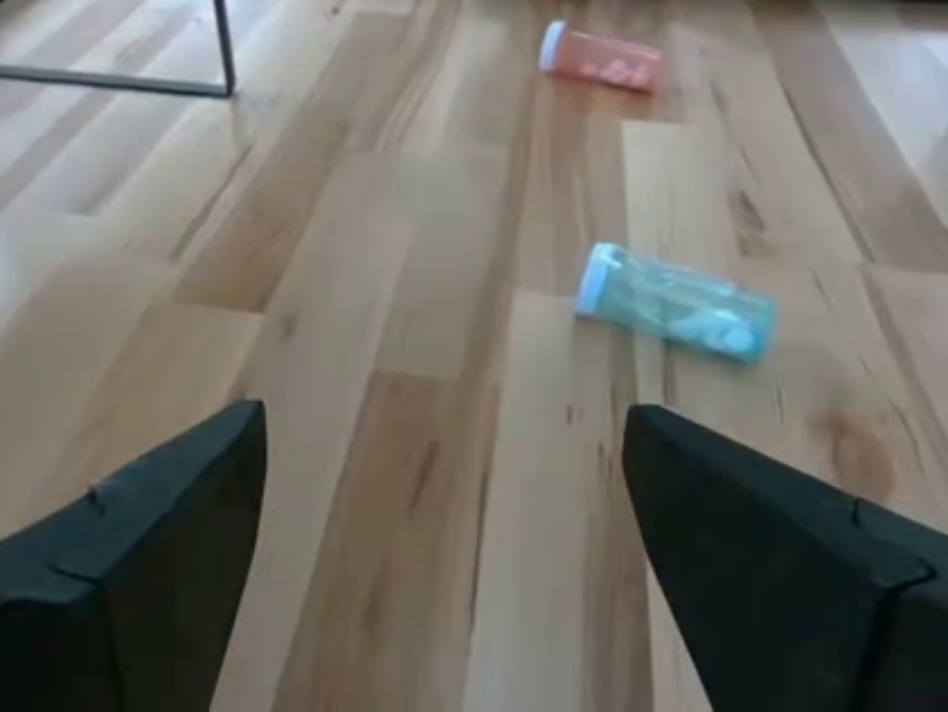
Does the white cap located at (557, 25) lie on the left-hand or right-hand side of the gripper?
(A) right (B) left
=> A
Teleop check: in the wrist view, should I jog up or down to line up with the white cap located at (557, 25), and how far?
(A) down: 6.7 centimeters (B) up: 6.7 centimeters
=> B
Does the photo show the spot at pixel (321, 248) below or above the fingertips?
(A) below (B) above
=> B
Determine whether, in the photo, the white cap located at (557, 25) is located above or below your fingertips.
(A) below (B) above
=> B
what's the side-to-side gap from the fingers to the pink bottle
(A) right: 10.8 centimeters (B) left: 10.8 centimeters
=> A
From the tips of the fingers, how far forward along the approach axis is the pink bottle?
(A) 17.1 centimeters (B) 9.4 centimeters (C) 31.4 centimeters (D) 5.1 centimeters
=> C
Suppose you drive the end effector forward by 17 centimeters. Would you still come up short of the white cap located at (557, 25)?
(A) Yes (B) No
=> A
